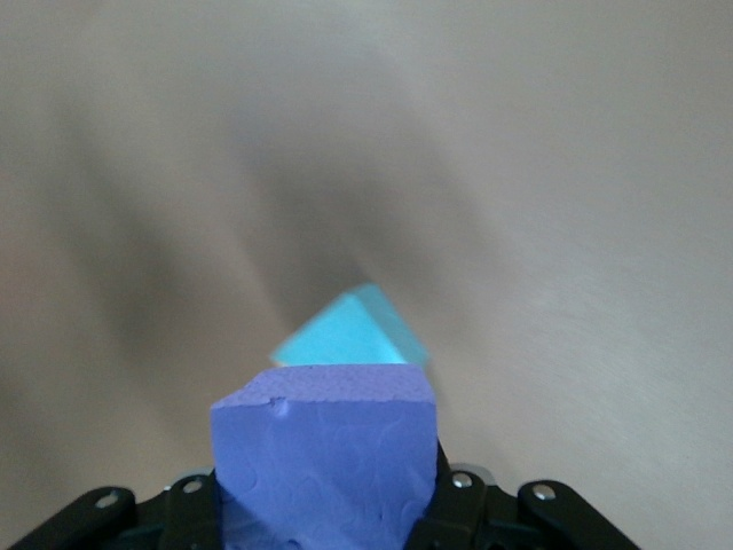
1. Next: the spot at pixel x=578, y=26 or the spot at pixel x=229, y=408, which is closer to the camera?
spot at pixel x=229, y=408
2. Next: the spot at pixel x=657, y=322 or the purple block at x=326, y=460, which is closer to the camera?
purple block at x=326, y=460
3. Next: the spot at pixel x=285, y=505 or the spot at pixel x=285, y=340, which is closer to the camera?
spot at pixel x=285, y=505
4. Next: the spot at pixel x=150, y=297 or the spot at pixel x=633, y=17, which is closer to the camera?
spot at pixel x=633, y=17
5. Could you work out the distance between the purple block at x=326, y=460 and the spot at pixel x=578, y=26 in centimeters? Leave out the unit.
27.3
